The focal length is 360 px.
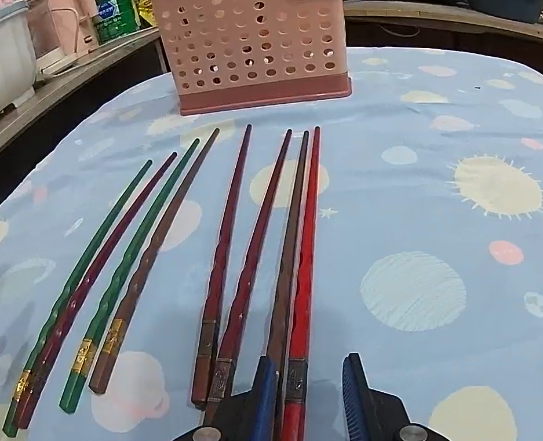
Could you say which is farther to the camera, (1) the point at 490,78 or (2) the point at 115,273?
(1) the point at 490,78

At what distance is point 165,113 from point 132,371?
322mm

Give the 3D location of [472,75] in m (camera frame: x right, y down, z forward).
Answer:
(0.234, -0.187, 0.362)

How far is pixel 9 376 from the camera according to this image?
158 millimetres

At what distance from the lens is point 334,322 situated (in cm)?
14.9

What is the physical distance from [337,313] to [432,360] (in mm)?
47

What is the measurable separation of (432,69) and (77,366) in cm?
45.6

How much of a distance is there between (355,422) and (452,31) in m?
0.922

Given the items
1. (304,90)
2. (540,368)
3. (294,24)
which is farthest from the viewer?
(304,90)

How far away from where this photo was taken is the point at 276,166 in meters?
0.250

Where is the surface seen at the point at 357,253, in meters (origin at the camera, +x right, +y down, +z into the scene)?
(0.043, 0.016, 0.177)

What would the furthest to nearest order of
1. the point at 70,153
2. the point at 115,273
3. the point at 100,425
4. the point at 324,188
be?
1. the point at 70,153
2. the point at 324,188
3. the point at 115,273
4. the point at 100,425

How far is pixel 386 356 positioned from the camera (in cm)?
13.1

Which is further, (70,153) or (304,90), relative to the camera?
(70,153)

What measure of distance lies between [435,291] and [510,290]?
3.9 cm

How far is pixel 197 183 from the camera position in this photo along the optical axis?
0.843 feet

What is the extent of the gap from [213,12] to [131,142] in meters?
0.155

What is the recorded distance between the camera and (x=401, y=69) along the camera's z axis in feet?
1.279

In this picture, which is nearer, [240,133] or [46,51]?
[240,133]

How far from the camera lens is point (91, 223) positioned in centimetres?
25.3

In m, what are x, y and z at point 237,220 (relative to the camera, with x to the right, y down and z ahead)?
(-0.020, 0.000, 0.215)

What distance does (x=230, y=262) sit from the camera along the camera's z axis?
18.9 centimetres

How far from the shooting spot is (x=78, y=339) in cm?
16.9
